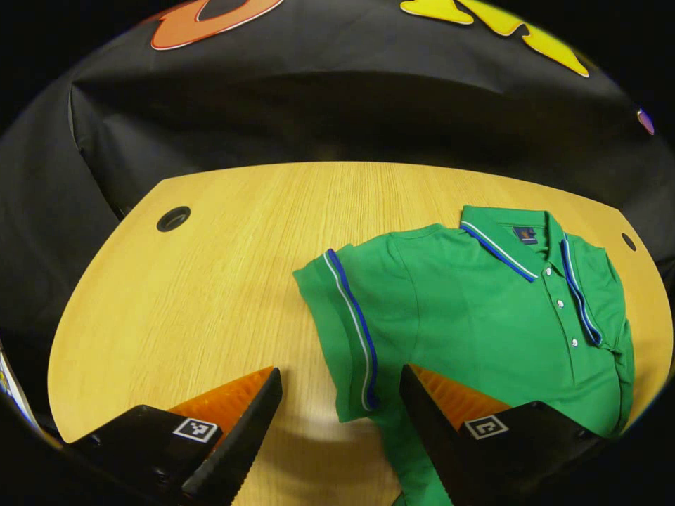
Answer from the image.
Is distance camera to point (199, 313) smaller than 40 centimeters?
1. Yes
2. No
1. Yes
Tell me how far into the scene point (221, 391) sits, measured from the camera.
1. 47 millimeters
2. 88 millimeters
2. 88 millimeters
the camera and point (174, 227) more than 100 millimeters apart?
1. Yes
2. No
1. Yes
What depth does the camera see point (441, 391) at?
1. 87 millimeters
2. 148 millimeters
1. 87 millimeters
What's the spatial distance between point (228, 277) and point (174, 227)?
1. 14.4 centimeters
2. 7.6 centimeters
1. 14.4 centimeters
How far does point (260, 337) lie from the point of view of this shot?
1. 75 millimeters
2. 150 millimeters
2. 150 millimeters
